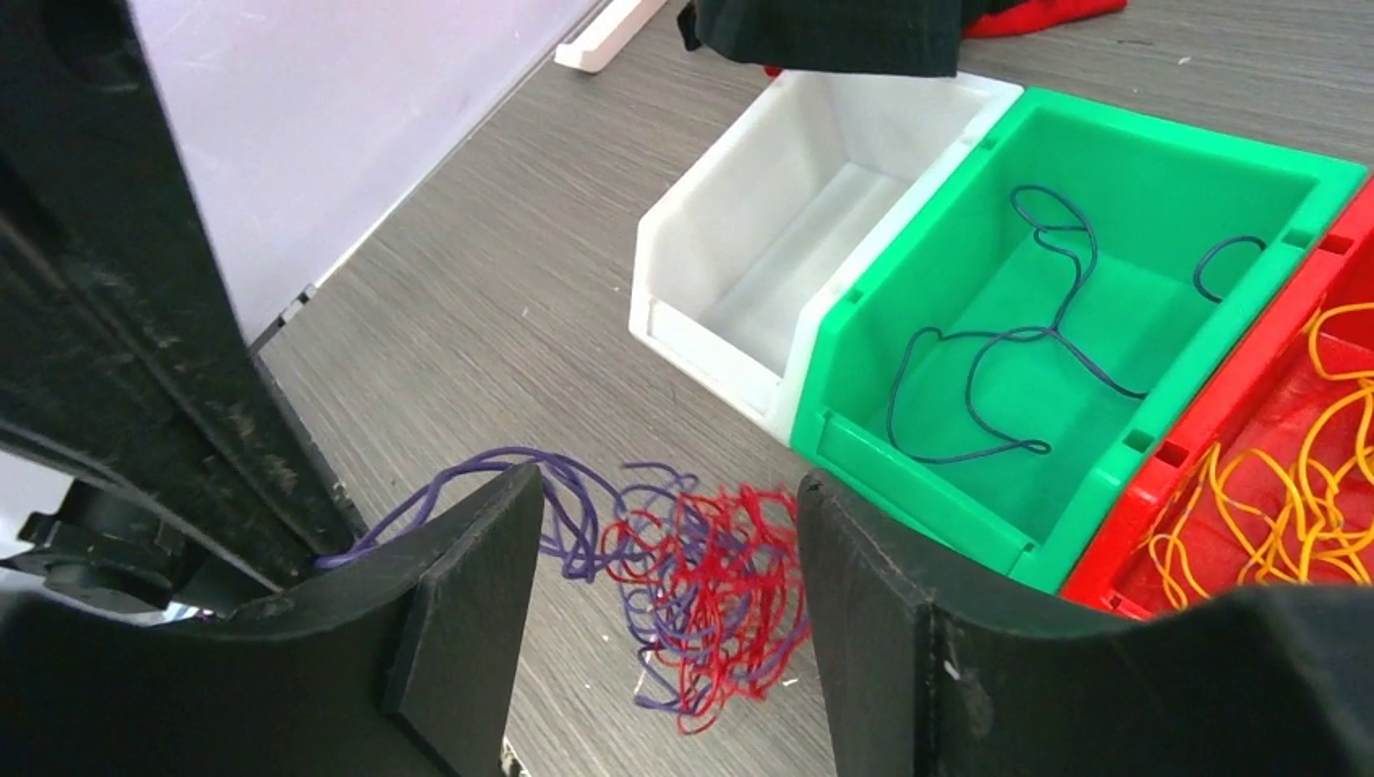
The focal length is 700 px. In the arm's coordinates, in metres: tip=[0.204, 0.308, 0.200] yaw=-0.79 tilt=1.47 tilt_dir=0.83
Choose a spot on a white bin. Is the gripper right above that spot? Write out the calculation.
White bin: pixel (713, 348)
Spot straight below the gripper: (844, 667)
Offset right in the picture ≈ -0.035 m
Offset up in the picture ≈ 0.143 m
Picture right, in the arm's axes = (cos(yaw), sin(yaw)) = (cos(-0.79), sin(-0.79)) = (0.704, -0.710)
Picture up, in the arm's axes = (-sin(yaw), cos(yaw)) = (0.710, 0.704)
Move = offset right × picture right + offset up × picture up = -0.035 × (0.704, -0.710) + 0.143 × (0.710, 0.704) = (0.077, 0.126) m
Goal = tip + move = (0.204, 0.308) + (0.077, 0.126) = (0.281, 0.434) m
Distance to move = √(0.077² + 0.126²) = 0.148 m
Lined up (within 0.02 m)? 0.148 ≥ 0.02, so no
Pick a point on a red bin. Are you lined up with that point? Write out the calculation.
Red bin: pixel (1122, 551)
Spot straight below the gripper: (844, 667)
Offset right in the picture ≈ 0.102 m
Offset up in the picture ≈ 0.012 m
Picture right, in the arm's axes = (cos(yaw), sin(yaw)) = (cos(-0.79), sin(-0.79)) = (0.704, -0.710)
Picture up, in the arm's axes = (-sin(yaw), cos(yaw)) = (0.710, 0.704)
Move = offset right × picture right + offset up × picture up = 0.102 × (0.704, -0.710) + 0.012 × (0.710, 0.704) = (0.080, -0.064) m
Goal = tip + move = (0.204, 0.308) + (0.080, -0.064) = (0.284, 0.244) m
Distance to move = √(0.080² + (-0.064)²) = 0.102 m
Lined up (within 0.02 m)? 0.102 ≥ 0.02, so no
